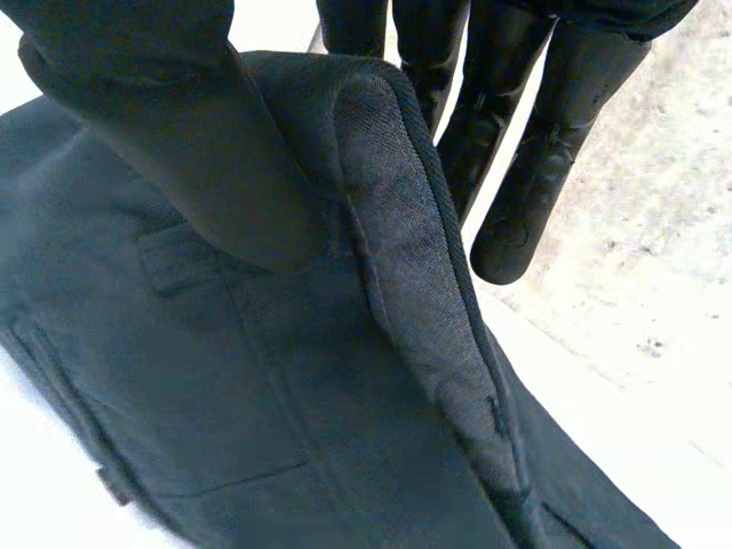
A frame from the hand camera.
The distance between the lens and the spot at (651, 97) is 55 cm.
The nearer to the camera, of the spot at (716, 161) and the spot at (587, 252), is the spot at (716, 161).
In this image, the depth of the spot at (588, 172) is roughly 59 cm.
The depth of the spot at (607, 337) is 58 cm.
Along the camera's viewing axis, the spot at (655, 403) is 55 cm out.
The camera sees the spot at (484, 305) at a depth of 64 cm.
